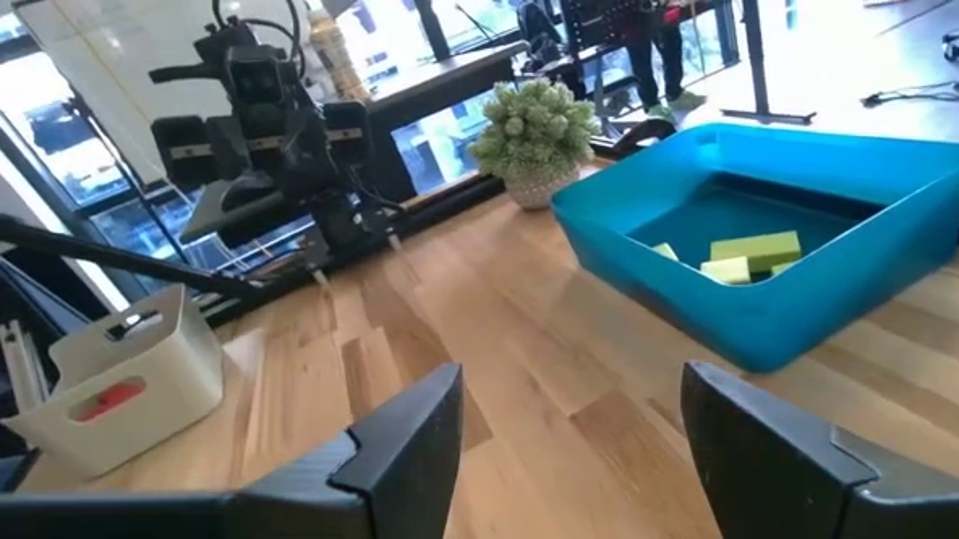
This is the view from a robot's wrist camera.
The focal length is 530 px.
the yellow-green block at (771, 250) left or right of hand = right
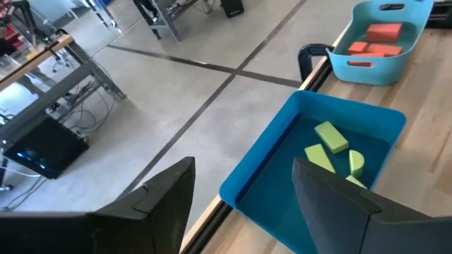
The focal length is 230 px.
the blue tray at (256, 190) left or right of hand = right
